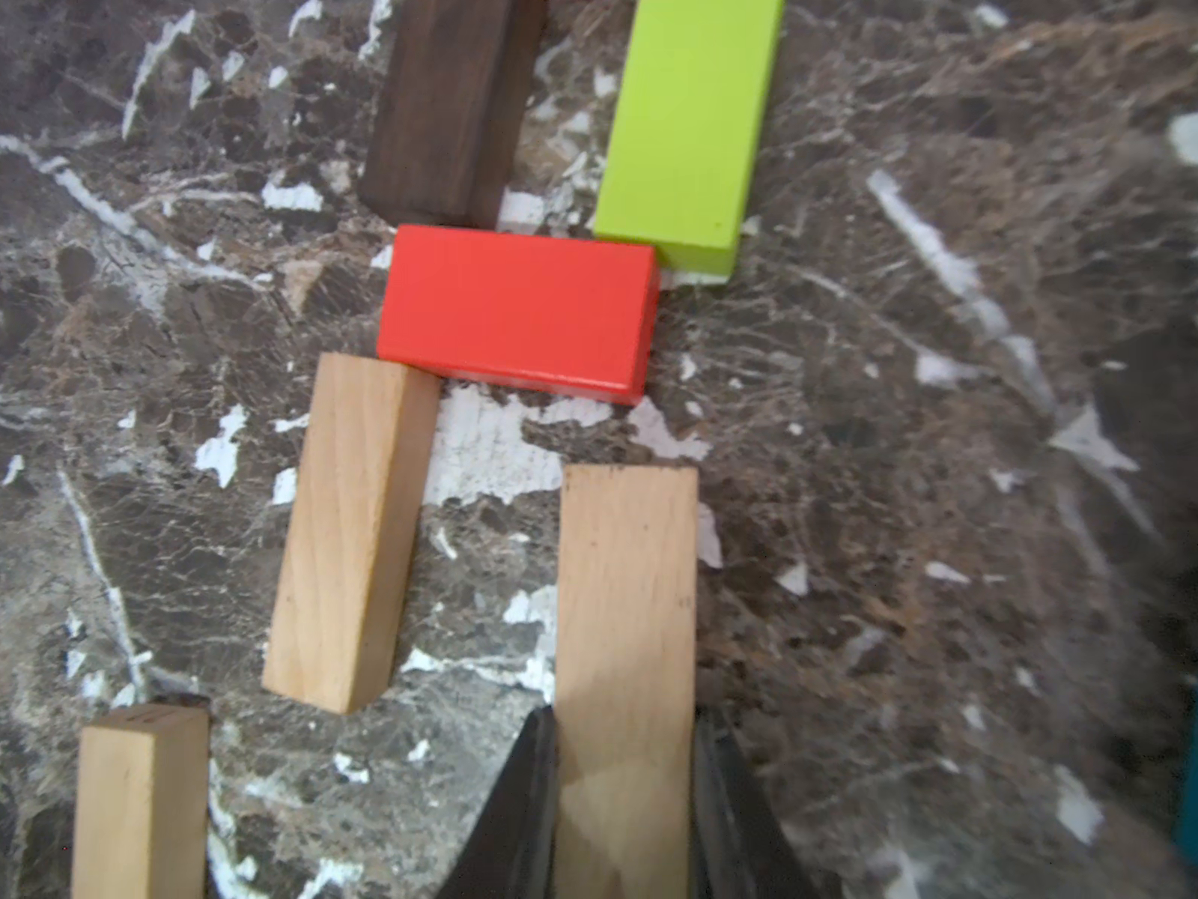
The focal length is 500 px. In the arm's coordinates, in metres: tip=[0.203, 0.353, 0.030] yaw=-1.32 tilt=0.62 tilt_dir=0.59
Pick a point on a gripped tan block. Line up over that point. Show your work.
Gripped tan block: at (627, 592)
Where the gripper would land: (623, 738)
Gap right in the image ≈ 0.003 m
Gap up in the image ≈ 0.026 m
Image right, in the arm's axes = (cos(yaw), sin(yaw)) = (cos(-1.32), sin(-1.32)) = (0.248, -0.969)
Image up, in the arm's axes = (-sin(yaw), cos(yaw)) = (0.969, 0.248)
Move = gap right × image right + gap up × image up = 0.003 × (0.248, -0.969) + 0.026 × (0.969, 0.248) = (0.026, 0.004) m
New position = tip + move = (0.203, 0.353) + (0.026, 0.004) = (0.229, 0.357) m
Distance to move = √(0.026² + 0.004²) = 0.026 m
Lined up to begin with (within 0.02 m)? 0.026 ≥ 0.02, so no
